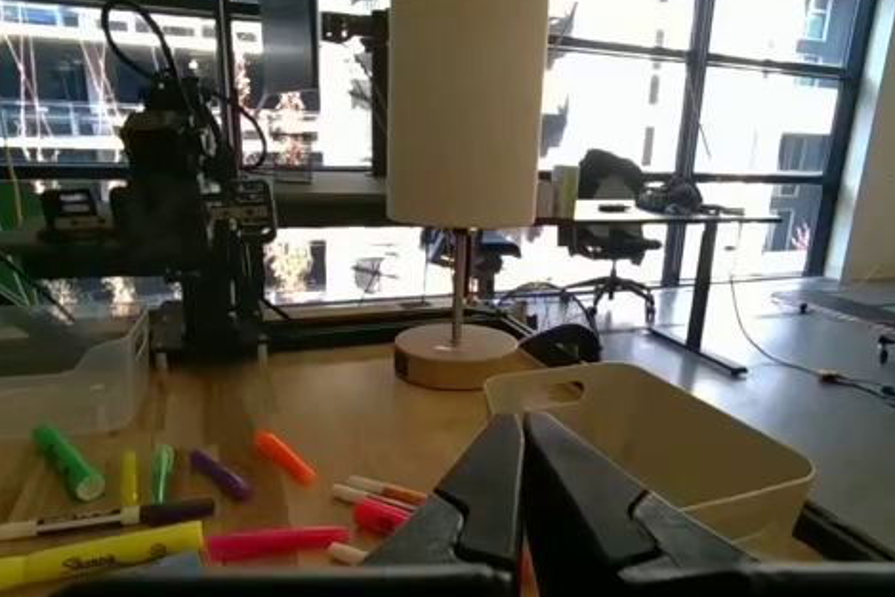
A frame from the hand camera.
Operator: For the green marker at pixel (81, 475) to have a smaller x coordinate than the purple marker at pixel (229, 481), which way must the x-axis increase across the image: right or left?
Robot: right
Operator: If you scanned the image starting at its left edge, which would you reach last, the purple marker at pixel (229, 481) or the green marker at pixel (81, 475)?
Robot: the purple marker
